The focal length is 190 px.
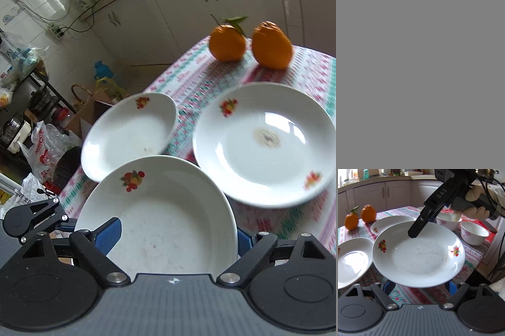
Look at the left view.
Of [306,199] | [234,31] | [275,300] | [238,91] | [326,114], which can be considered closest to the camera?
[275,300]

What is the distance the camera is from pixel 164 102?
0.993ft

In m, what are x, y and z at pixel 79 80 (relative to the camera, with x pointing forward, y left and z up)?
(1.504, 0.805, 0.803)

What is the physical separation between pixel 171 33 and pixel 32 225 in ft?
4.32

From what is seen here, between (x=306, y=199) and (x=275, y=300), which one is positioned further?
(x=306, y=199)

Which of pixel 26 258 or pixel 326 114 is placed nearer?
pixel 26 258

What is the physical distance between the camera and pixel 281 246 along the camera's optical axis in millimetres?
76

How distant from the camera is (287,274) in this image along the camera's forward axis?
0.05 meters

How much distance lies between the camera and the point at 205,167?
208mm

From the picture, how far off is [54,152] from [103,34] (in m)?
1.17

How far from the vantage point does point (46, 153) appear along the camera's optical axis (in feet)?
3.39

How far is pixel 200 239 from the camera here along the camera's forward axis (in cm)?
13.6

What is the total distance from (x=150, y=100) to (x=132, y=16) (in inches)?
48.45

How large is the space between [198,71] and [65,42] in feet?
5.19

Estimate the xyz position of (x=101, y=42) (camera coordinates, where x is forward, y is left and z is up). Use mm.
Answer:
(1472, 635, 1202)

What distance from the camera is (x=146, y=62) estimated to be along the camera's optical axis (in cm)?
148.0

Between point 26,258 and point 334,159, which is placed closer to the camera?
point 26,258

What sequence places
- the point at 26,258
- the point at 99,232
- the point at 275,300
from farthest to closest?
the point at 99,232 → the point at 26,258 → the point at 275,300

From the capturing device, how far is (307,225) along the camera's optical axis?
15.6 cm

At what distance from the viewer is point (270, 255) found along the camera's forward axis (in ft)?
0.24

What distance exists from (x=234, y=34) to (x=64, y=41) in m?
1.64

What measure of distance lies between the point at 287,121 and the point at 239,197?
0.466 ft

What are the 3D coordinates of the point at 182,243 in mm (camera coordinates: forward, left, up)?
(143, -11, -60)
